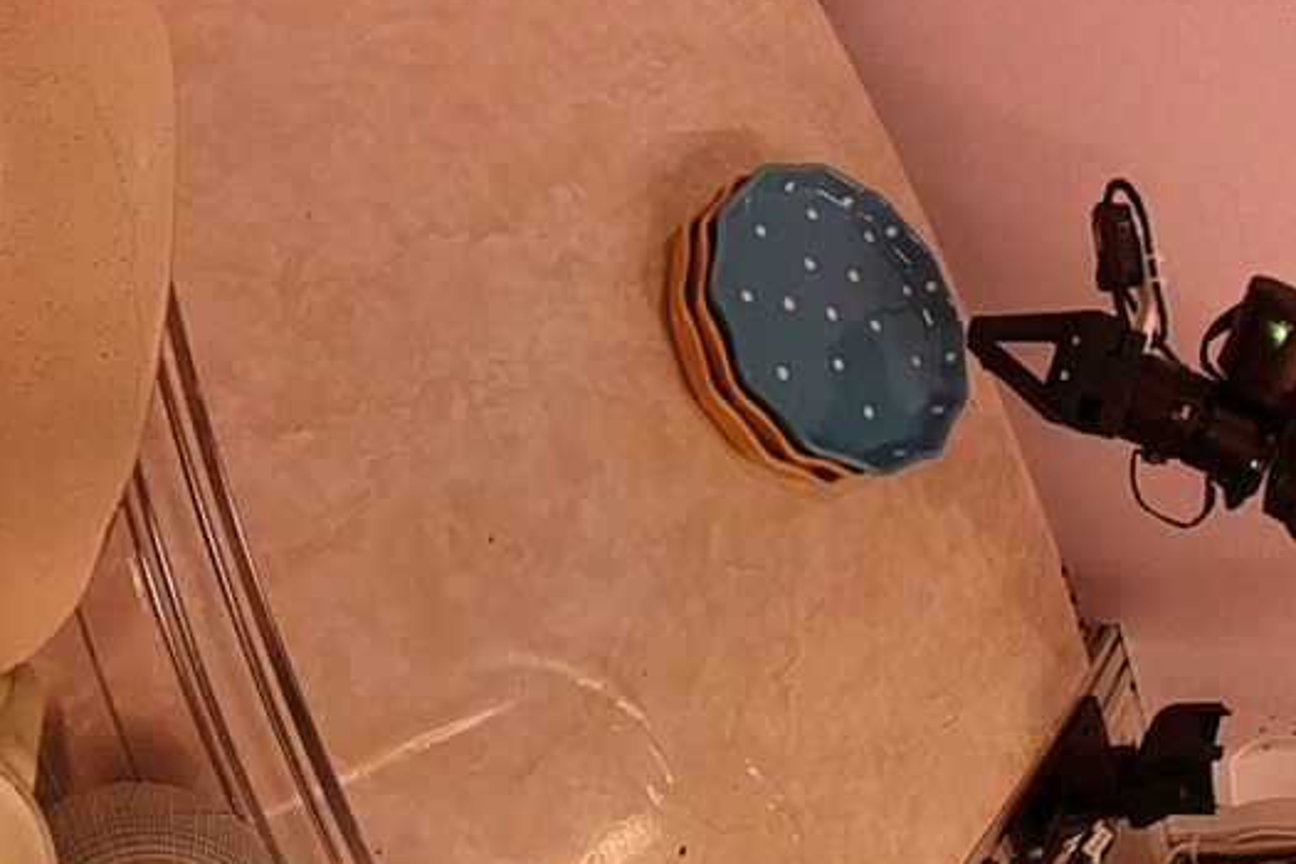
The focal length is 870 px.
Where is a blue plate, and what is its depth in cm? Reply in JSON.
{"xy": [828, 299], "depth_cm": 50.3}
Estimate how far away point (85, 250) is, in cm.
13.8
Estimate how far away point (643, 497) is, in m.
0.439
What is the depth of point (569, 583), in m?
0.400
